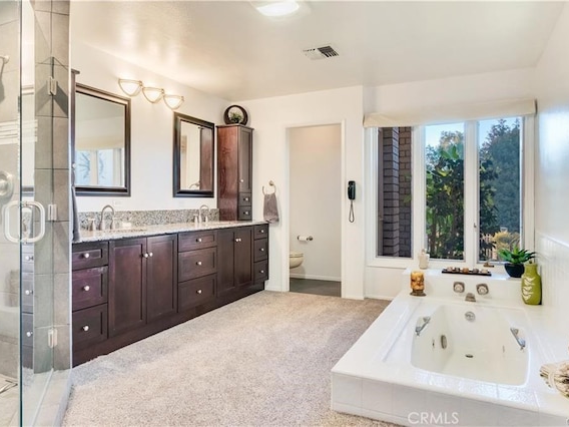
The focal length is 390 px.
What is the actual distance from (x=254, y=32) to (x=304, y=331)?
252cm

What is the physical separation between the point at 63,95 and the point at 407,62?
304 centimetres

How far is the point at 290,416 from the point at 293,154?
15.0ft

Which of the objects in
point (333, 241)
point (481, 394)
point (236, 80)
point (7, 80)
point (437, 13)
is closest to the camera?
point (481, 394)

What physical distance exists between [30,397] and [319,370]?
5.42ft

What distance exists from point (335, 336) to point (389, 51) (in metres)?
2.56

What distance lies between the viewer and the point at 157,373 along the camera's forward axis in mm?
2559

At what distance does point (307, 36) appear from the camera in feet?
10.5

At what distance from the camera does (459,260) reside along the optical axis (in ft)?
14.5

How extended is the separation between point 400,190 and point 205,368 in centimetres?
311

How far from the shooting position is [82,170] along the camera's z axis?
3.32 m

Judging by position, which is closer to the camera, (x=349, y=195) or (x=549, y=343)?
(x=549, y=343)

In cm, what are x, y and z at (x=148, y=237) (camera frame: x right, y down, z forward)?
(-113, 20, 324)

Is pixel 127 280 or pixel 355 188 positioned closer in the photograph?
pixel 127 280

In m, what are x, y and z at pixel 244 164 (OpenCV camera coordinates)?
(-0.51, -0.63, 5.05)

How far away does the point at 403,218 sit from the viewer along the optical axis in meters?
4.72

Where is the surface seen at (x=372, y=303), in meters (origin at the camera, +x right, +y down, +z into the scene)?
(0.99, 1.01, 4.44)

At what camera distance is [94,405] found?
2140 mm

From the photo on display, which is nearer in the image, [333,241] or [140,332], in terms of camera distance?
[140,332]

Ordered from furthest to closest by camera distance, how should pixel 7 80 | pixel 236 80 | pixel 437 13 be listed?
pixel 236 80, pixel 437 13, pixel 7 80

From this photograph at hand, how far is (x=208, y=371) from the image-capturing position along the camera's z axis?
102 inches

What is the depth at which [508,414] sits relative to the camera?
5.53 feet

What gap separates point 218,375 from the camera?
8.31ft
